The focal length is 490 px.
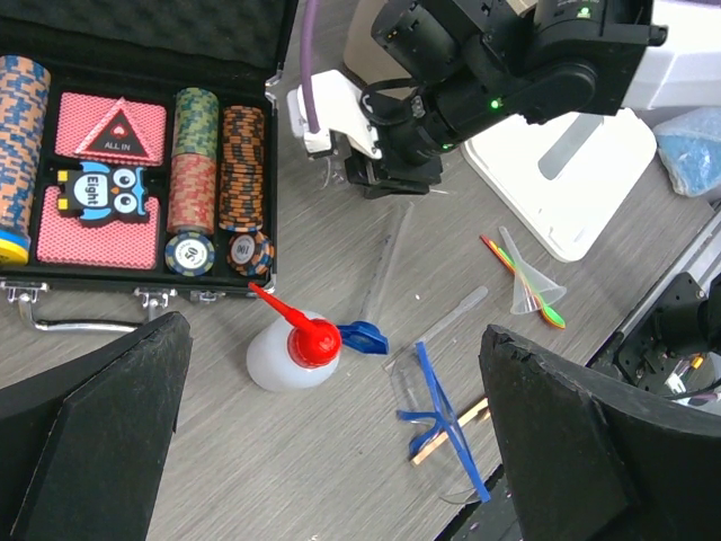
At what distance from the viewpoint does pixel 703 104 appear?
0.309 m

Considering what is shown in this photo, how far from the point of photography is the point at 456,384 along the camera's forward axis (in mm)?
516

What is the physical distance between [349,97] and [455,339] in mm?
277

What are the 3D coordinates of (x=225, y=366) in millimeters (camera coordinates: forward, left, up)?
(433, 121, -87)

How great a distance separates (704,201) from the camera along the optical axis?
0.757 meters

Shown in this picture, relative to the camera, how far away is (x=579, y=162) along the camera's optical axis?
655mm

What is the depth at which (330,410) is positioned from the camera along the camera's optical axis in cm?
45.8

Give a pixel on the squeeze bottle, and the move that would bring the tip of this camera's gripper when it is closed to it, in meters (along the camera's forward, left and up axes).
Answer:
(286, 352), offset (0.196, 0.045, -0.039)

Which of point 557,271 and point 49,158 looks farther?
point 557,271

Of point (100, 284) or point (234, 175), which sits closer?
point (100, 284)

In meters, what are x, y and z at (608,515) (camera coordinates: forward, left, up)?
(0.079, -0.040, -0.040)

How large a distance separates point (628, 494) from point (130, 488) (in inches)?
3.82

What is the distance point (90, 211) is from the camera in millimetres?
387

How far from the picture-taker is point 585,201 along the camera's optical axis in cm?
64.1

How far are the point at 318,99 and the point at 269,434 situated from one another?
288mm

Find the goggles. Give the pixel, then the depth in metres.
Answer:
(436, 417), 0.460 metres

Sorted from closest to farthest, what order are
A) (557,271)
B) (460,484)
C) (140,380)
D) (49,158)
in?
(140,380) → (49,158) → (460,484) → (557,271)

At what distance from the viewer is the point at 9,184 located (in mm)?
364

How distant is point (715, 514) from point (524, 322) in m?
0.532
